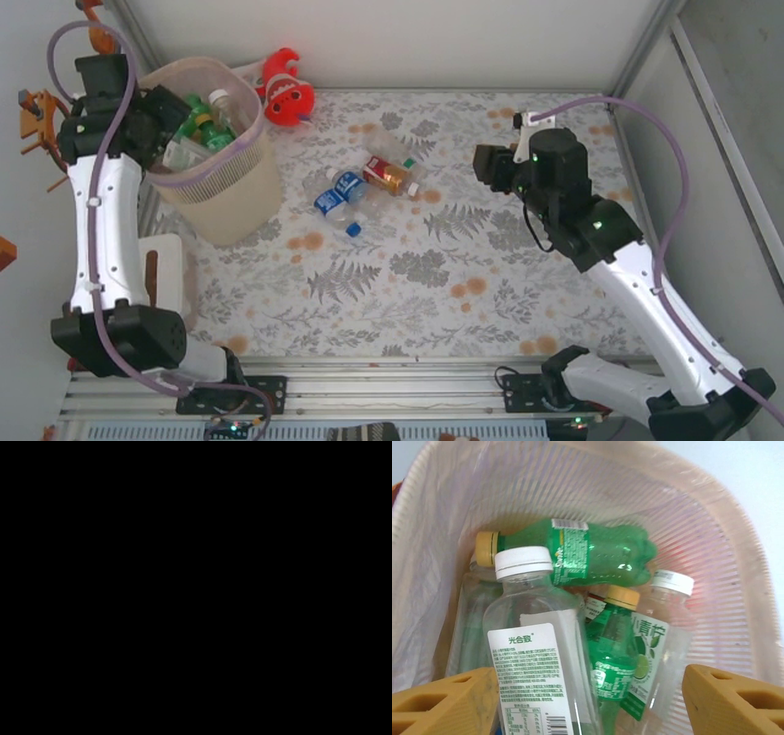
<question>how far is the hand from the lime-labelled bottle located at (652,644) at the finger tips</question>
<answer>14.1 centimeters</answer>
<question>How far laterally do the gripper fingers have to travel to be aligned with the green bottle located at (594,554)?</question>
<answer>Right 0.4 centimeters</answer>
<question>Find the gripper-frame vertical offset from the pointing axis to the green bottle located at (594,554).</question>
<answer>Up 0.9 centimeters</answer>
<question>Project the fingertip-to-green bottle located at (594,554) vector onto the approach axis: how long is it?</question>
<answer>13.0 centimeters</answer>
